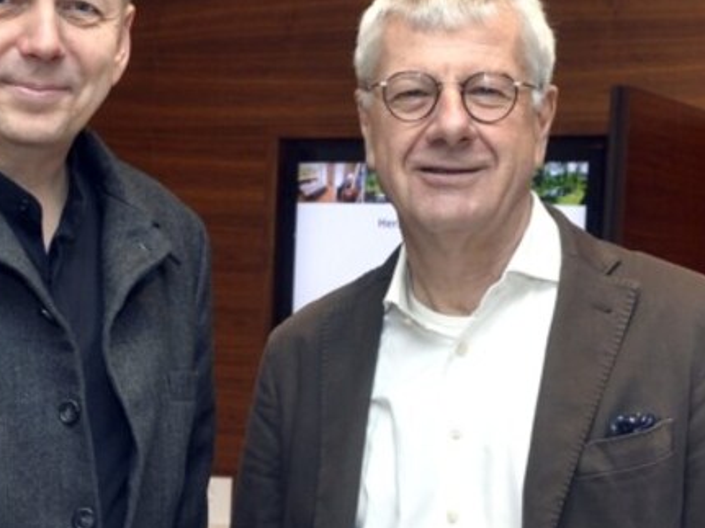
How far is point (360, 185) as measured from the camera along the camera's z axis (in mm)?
5215

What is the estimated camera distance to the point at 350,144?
5229 millimetres

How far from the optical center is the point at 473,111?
6.09 ft

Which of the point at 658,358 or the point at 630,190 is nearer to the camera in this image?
the point at 658,358

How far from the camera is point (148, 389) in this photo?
1817 millimetres

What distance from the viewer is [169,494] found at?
6.10 feet

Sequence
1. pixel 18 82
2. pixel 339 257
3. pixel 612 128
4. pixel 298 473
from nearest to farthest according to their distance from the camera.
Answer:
pixel 18 82 < pixel 298 473 < pixel 612 128 < pixel 339 257

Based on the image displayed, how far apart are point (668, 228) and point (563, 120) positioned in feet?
2.24

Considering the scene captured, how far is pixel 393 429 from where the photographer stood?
196cm

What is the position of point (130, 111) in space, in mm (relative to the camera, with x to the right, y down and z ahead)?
(-835, -572, 5636)

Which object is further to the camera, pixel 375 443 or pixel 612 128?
pixel 612 128

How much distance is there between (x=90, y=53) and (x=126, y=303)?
32 centimetres

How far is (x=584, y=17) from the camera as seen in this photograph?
16.0 ft

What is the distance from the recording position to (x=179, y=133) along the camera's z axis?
219 inches

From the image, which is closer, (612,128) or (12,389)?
(12,389)

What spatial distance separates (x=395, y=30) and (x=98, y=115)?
398 centimetres

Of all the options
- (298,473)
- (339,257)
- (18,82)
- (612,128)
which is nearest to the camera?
(18,82)

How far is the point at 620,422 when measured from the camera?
1.83 m

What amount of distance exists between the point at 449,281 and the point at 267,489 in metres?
0.41

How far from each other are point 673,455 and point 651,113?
2.47 m

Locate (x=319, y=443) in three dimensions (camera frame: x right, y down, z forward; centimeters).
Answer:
(-4, 24, 202)

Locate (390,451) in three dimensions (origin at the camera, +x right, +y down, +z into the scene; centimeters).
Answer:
(5, 24, 196)

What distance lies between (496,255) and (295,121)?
342 cm
